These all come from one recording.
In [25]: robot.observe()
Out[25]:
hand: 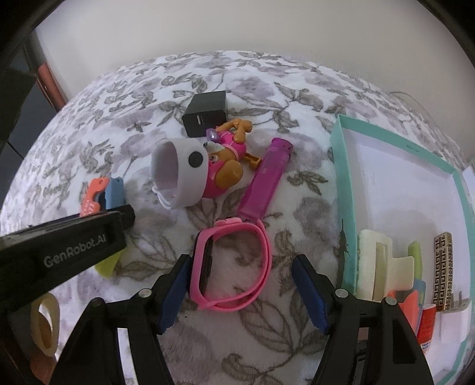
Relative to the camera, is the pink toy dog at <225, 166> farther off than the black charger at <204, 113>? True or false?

False

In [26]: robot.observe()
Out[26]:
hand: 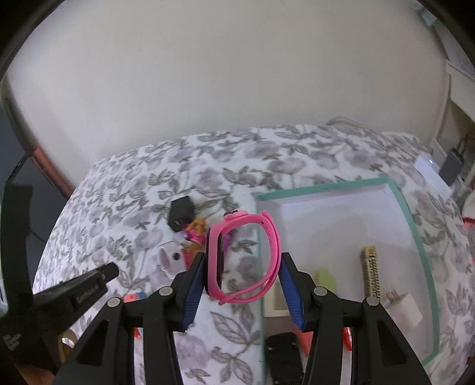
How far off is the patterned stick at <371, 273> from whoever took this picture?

0.167 meters

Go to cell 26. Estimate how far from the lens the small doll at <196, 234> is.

0.260 meters

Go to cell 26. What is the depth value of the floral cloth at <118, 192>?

0.427 meters

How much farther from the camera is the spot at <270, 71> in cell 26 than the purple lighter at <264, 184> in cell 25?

0.200 meters

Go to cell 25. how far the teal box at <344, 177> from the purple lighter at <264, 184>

0.063 meters

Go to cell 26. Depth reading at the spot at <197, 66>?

0.348 meters

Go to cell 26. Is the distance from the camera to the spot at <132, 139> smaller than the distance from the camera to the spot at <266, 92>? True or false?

False

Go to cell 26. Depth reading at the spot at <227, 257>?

0.253 meters

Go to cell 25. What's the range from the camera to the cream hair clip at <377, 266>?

0.088 meters

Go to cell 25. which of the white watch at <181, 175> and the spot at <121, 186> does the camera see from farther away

The spot at <121, 186>

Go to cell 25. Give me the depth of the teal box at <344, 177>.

0.122 meters

